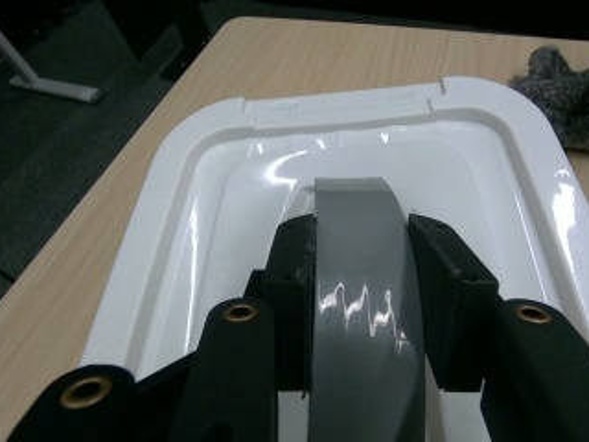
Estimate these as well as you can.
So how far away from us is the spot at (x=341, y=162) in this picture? 7.7 in from the camera.
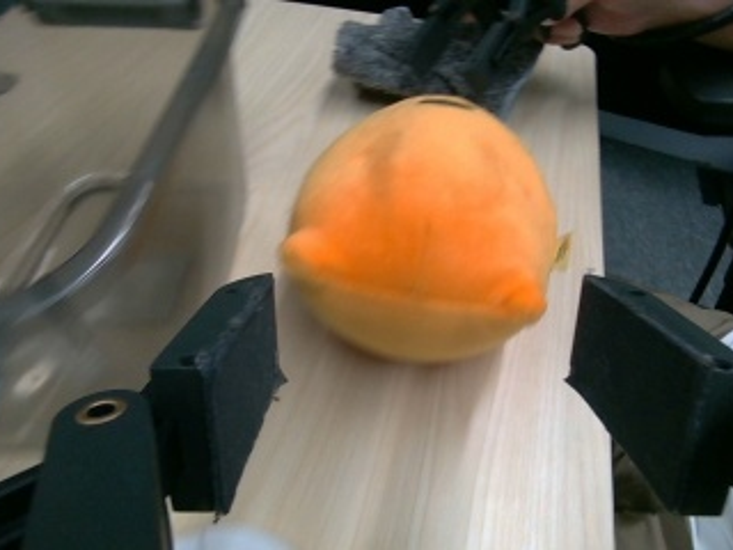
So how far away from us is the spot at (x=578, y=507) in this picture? 8.4 in from the camera.
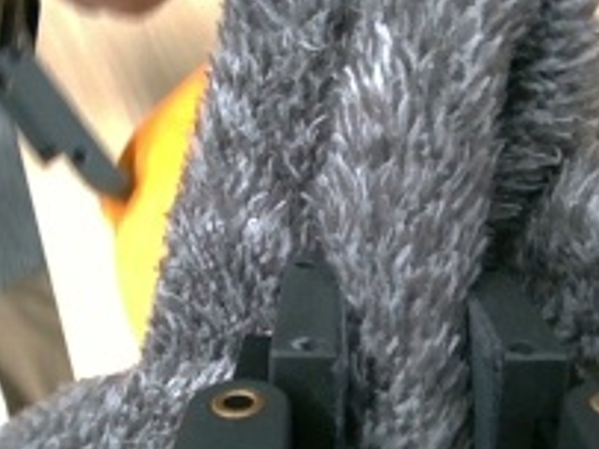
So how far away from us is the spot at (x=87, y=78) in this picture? 13.0 in from the camera.
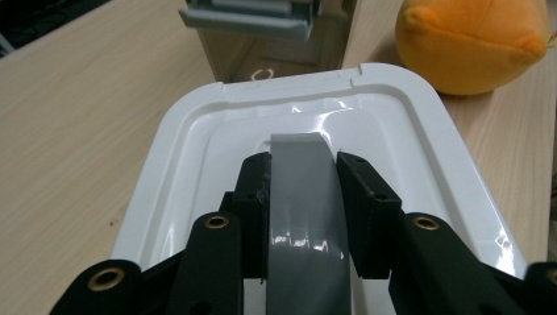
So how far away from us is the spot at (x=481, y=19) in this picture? 8.6 in from the camera.
